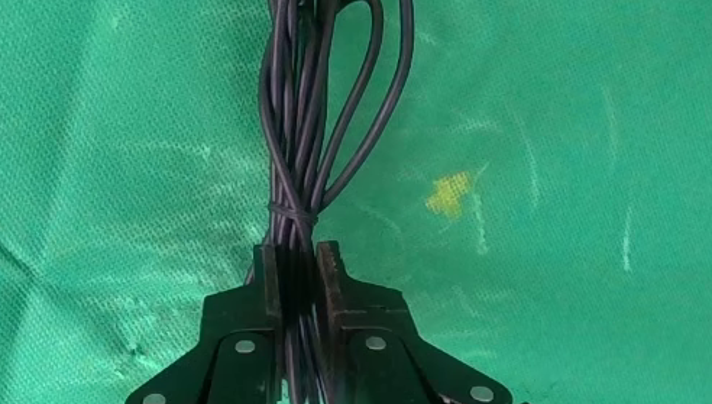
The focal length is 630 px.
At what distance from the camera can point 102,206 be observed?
162 mm

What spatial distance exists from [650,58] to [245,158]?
135mm

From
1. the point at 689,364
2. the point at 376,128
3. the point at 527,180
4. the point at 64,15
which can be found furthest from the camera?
the point at 689,364

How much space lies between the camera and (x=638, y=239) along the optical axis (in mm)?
233

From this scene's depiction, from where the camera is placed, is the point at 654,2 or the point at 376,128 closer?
the point at 376,128

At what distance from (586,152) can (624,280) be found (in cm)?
5.0

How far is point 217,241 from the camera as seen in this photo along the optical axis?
0.175 meters

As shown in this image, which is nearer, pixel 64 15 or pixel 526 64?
pixel 64 15

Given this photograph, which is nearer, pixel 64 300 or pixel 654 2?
pixel 64 300

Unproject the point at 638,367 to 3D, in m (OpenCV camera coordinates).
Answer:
(0.102, 0.061, 0.245)

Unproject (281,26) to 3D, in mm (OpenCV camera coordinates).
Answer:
(-18, -40, 149)

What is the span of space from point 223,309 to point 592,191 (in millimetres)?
143

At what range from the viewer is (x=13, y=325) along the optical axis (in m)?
0.157

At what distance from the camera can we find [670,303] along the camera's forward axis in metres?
0.244

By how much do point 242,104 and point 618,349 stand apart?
0.163 metres

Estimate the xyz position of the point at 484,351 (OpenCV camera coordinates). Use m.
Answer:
(0.042, 0.050, 0.218)

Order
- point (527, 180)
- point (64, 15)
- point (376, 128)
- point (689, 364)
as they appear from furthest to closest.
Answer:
point (689, 364) → point (527, 180) → point (376, 128) → point (64, 15)

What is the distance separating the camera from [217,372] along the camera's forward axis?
10.2 cm

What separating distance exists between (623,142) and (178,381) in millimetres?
175

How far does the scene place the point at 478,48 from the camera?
0.646ft

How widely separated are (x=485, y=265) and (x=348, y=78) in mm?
76

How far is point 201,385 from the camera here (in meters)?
0.101

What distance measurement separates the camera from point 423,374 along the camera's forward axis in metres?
0.109
